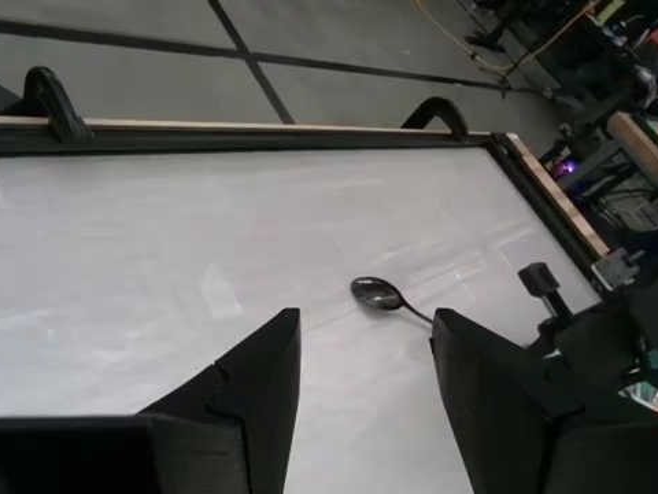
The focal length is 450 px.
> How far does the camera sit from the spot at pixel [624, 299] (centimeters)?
Roughly 37.3 centimeters.
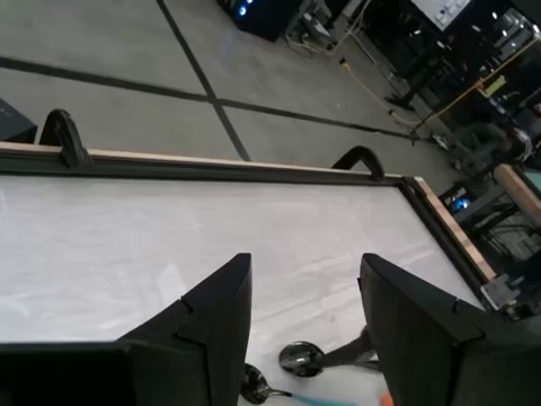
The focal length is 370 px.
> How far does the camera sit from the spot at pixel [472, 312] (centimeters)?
Roughly 6.8 centimeters.
